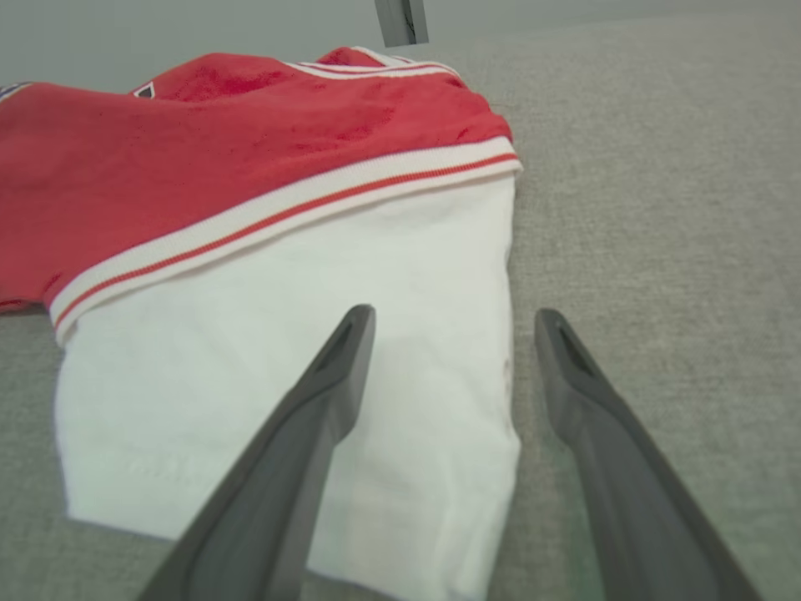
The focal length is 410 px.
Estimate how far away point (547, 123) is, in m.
0.183
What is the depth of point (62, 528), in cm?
9.7
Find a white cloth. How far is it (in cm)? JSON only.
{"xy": [188, 353], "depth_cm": 11.3}
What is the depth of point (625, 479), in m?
0.065
